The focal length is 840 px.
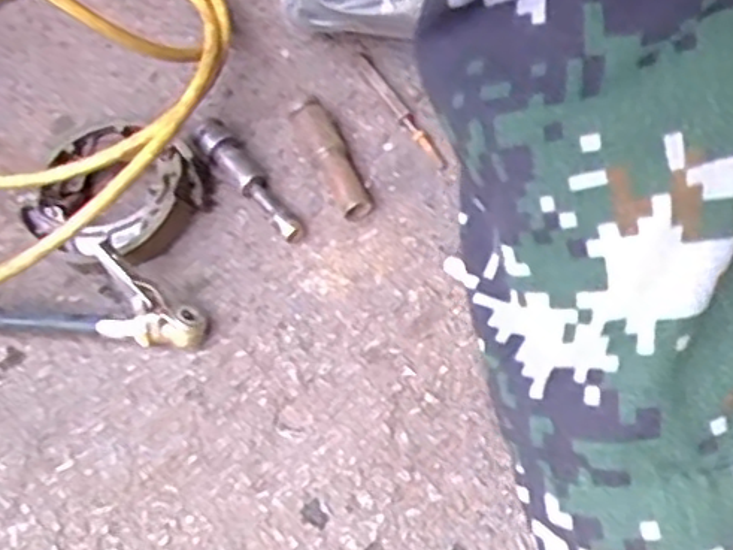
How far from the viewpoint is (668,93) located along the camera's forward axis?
183 millimetres

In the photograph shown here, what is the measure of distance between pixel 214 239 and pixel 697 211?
1.124 feet

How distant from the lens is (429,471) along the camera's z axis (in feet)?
1.341

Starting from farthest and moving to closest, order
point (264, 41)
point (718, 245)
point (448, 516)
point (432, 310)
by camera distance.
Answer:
point (264, 41)
point (432, 310)
point (448, 516)
point (718, 245)

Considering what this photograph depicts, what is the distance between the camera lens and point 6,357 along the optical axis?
18.29 inches

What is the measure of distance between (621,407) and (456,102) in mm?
85

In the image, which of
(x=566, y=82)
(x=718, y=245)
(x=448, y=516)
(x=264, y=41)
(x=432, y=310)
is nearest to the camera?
(x=718, y=245)

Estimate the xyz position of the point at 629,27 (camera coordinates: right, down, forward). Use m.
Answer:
(0.061, -0.057, 0.195)

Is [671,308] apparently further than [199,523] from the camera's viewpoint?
No

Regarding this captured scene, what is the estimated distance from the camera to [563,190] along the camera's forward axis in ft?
0.646

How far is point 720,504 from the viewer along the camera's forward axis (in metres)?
0.188

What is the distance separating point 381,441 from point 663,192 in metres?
0.260

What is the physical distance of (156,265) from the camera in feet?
1.559

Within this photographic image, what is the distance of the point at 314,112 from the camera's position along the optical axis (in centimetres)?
48.5

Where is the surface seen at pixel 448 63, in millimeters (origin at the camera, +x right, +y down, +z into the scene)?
(21, -54, 216)

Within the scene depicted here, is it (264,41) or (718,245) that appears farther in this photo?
(264,41)

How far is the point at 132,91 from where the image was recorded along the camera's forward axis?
537 millimetres

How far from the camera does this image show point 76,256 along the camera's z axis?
0.460 metres

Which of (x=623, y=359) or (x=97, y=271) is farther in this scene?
(x=97, y=271)

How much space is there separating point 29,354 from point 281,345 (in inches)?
5.49

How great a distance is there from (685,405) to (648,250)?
0.117 ft

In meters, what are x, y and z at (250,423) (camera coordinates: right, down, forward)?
(-0.060, 0.076, 0.431)

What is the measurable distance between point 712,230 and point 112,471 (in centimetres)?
34.2
